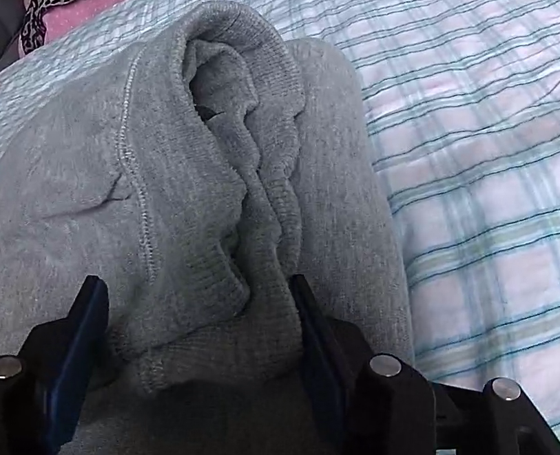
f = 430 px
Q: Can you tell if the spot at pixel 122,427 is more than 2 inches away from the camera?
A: Yes
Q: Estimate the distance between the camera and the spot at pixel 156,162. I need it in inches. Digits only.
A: 4.9
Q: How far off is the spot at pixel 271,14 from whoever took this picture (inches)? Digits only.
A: 15.5
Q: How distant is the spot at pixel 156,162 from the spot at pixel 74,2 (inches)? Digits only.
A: 45.7
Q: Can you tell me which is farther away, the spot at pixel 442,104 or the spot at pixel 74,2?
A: spot at pixel 74,2
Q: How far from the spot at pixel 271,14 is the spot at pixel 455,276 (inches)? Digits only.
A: 13.9
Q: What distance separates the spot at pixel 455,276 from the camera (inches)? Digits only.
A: 5.4
